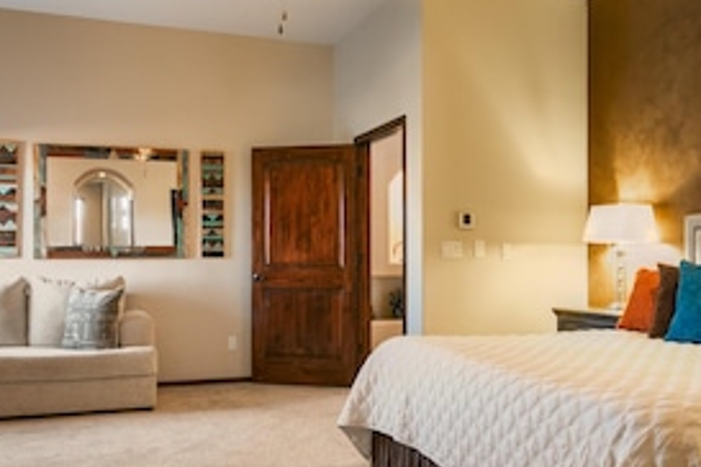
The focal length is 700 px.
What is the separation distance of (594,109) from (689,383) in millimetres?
3319

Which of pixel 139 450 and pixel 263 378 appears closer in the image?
pixel 139 450

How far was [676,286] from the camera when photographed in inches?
142

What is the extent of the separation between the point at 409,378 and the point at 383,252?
5.29 m

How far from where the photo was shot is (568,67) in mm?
5222

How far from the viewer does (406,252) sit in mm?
4974

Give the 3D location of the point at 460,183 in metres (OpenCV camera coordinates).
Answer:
(0.77, -0.34, 4.86)

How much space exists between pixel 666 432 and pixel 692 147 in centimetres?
312

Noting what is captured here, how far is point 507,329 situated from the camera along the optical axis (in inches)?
197

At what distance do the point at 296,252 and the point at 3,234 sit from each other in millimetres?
2335

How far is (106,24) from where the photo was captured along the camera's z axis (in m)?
5.86

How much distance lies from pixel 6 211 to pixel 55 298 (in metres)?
0.95

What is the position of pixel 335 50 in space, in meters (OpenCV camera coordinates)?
(-0.14, -1.67, 6.46)

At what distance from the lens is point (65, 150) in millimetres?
5729

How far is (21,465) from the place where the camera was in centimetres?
360

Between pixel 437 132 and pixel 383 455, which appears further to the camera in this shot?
pixel 437 132

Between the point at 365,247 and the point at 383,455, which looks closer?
the point at 383,455

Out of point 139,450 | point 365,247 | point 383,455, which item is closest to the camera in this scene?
point 383,455

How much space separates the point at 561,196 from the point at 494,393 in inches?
121

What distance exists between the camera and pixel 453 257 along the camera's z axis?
4.84 metres

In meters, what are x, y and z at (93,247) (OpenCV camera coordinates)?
(-2.12, 0.12, 5.80)

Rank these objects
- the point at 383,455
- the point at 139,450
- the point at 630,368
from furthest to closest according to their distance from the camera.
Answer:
1. the point at 139,450
2. the point at 383,455
3. the point at 630,368

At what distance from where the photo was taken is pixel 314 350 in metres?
5.92
